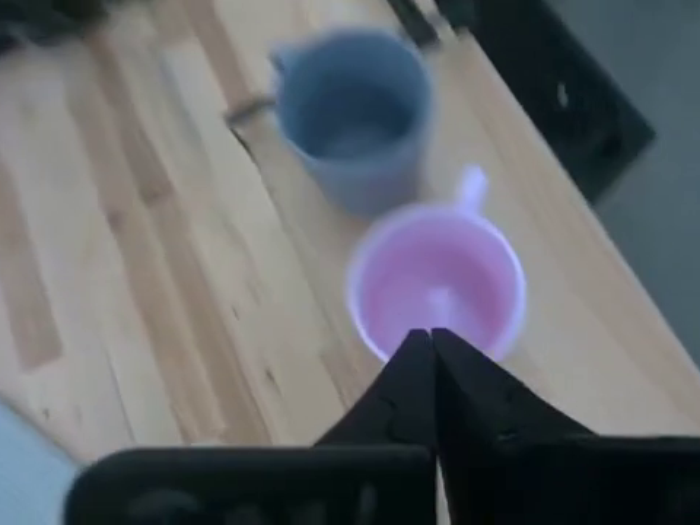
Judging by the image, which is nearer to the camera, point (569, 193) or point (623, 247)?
point (569, 193)

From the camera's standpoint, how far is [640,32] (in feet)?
4.707

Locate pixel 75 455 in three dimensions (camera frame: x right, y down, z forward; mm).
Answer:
(-270, 190, 478)

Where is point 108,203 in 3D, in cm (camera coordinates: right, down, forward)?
(-27.1, -6.6, 54.8)

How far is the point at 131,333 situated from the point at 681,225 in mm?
1398

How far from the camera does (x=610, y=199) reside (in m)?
1.316

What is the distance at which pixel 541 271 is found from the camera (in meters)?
0.312

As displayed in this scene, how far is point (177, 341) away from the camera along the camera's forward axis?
1.619 ft

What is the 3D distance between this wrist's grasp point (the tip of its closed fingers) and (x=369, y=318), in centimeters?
14.9

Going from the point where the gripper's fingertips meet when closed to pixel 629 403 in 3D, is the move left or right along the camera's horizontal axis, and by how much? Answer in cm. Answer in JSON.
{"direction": "right", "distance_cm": 15.7}

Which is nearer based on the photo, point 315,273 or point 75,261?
point 315,273

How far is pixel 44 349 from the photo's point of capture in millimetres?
512

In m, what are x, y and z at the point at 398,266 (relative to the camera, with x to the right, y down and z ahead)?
(0.030, 0.002, 0.285)

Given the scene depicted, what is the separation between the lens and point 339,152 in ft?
1.146

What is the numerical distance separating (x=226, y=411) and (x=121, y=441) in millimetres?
109

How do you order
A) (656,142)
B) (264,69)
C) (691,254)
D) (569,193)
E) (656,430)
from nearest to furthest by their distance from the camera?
(656,430), (569,193), (264,69), (691,254), (656,142)

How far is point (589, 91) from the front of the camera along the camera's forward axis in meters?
0.788

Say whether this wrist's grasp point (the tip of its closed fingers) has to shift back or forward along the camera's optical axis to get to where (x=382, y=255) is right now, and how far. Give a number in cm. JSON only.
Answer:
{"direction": "forward", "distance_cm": 15.3}

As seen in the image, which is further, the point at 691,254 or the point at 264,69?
the point at 691,254

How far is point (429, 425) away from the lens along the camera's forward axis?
0.063 meters

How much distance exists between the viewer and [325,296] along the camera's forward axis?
331mm

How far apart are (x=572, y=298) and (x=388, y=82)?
0.184 meters

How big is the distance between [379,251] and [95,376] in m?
0.388

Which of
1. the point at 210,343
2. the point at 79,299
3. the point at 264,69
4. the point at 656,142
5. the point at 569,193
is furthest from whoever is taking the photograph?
the point at 656,142

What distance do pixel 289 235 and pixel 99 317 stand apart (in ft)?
0.715

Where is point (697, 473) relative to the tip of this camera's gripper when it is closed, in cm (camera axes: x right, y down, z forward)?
(0.9, -0.3, -7.5)

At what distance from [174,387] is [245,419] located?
8.2 centimetres
